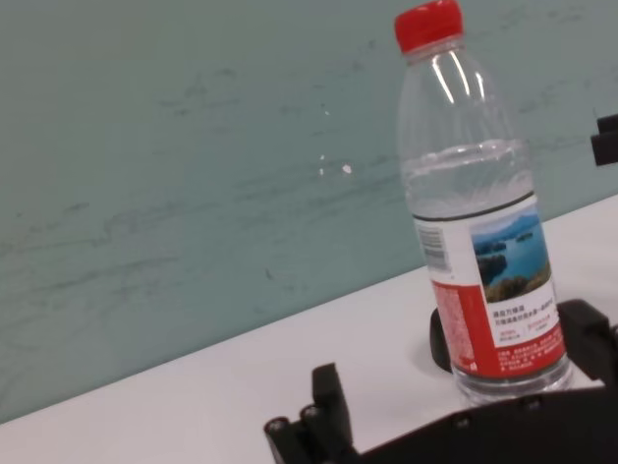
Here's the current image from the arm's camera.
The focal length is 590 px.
**Need depth of the bottle at (483, 207) from the camera.
[A] 64.3 centimetres [B] 28.1 centimetres [C] 97.2 centimetres [D] 42.5 centimetres**
B

**is point (477, 219) behind point (305, 299) depth-wise
[A] No [B] Yes**
A

**Work out how far point (294, 346) is from the camera's viewpoint.
[A] 51.2 centimetres [B] 72.1 centimetres [C] 36.4 centimetres**
A

**How far does point (522, 216) lie from the point of view of this shot?
[A] 28.5 centimetres [B] 12.2 centimetres [C] 18.7 centimetres**
A

**Distance from camera to point (572, 248): does it exceed 90 centimetres?
[A] Yes [B] No**
B

